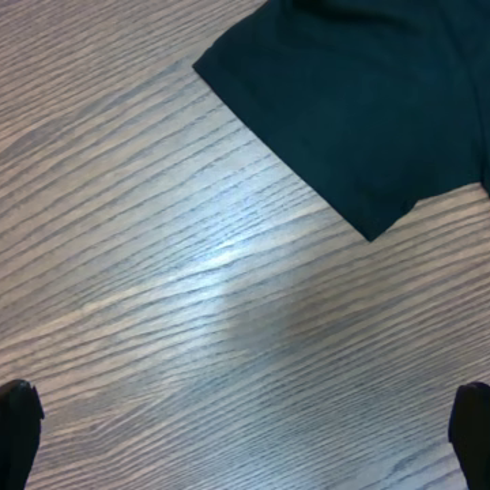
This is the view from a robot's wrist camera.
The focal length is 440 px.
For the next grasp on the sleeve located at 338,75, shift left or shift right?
right
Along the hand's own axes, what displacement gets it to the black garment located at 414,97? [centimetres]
right: 10.2 centimetres; up: 4.1 centimetres; forward: 21.0 centimetres
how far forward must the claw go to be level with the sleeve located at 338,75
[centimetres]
about 21.8 centimetres
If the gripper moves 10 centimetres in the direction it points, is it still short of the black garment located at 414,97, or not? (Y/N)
Y
